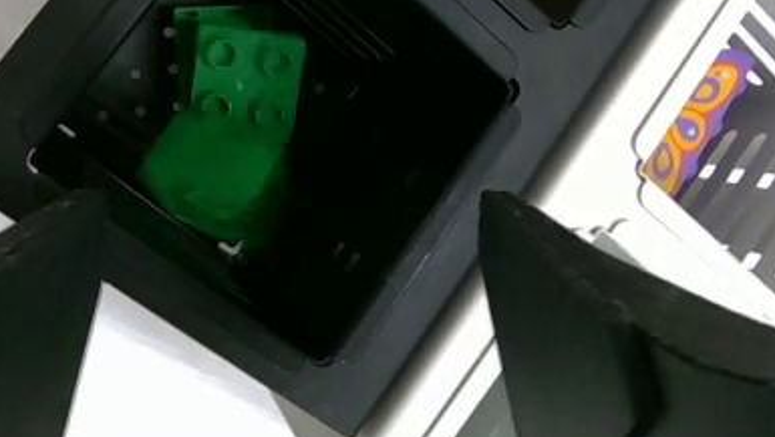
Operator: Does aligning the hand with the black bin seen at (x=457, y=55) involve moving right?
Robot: Yep.
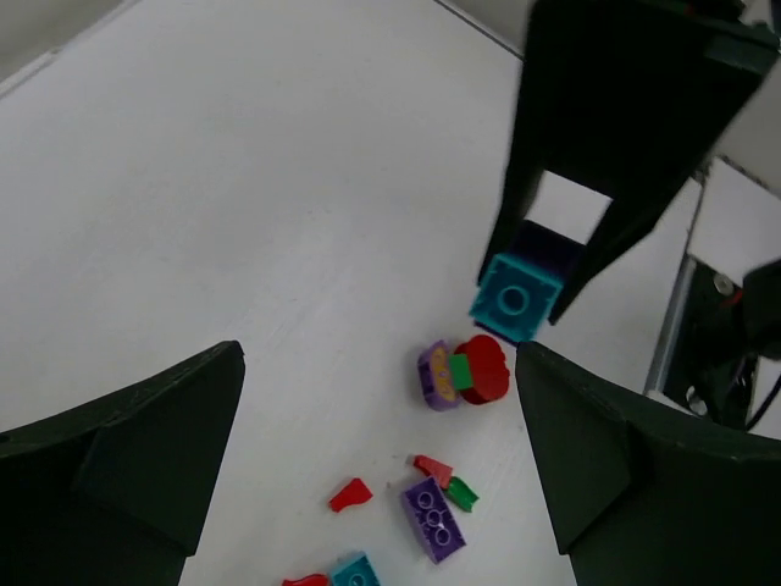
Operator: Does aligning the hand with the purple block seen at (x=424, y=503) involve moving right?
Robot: Yep.
